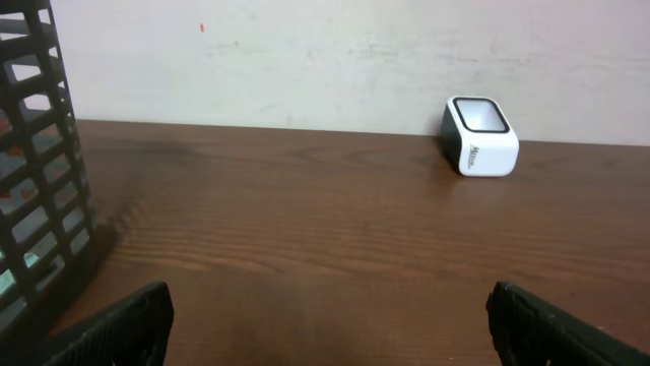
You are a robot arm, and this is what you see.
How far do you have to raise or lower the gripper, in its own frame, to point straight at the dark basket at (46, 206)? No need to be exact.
down by 0.04 m
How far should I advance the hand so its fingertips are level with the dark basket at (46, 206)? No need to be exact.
approximately 0.12 m
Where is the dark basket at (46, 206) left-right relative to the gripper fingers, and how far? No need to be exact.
left by 0.19 m
